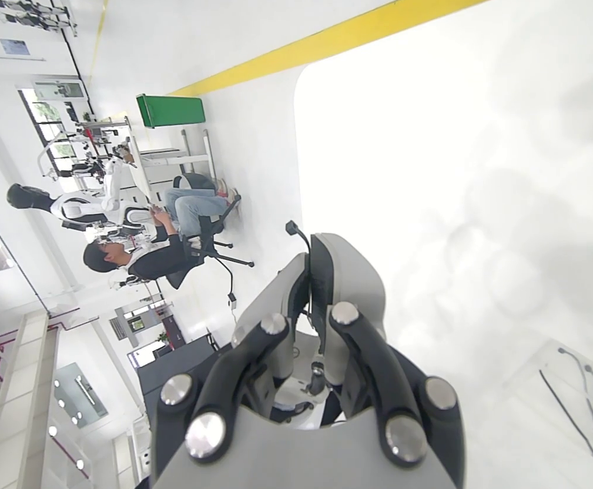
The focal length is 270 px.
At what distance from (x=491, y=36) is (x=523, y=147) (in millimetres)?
92

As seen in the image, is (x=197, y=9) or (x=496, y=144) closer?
(x=496, y=144)

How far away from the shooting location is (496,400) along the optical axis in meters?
0.29

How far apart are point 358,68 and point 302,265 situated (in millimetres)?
300

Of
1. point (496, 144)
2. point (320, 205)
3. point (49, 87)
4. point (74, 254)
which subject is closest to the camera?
point (496, 144)

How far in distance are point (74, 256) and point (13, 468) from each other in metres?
3.66

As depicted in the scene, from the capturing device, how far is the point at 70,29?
4.87 metres

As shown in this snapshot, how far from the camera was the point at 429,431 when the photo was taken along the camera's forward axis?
0.06 meters

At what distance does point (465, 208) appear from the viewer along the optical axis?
0.851ft

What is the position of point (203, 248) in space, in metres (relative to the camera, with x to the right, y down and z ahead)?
(-0.771, 0.041, 2.218)

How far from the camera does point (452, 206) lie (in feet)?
0.88

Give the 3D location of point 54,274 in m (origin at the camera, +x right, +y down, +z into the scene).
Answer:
(-5.146, 0.646, 5.835)

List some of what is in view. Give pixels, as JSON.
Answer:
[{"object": "zip tie", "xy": [295, 230]}]

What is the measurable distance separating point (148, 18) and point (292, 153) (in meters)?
2.49

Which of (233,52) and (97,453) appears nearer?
(233,52)

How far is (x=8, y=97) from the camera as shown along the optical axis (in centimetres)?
489.1

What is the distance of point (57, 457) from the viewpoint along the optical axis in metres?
4.72

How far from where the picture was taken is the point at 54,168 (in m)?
5.36
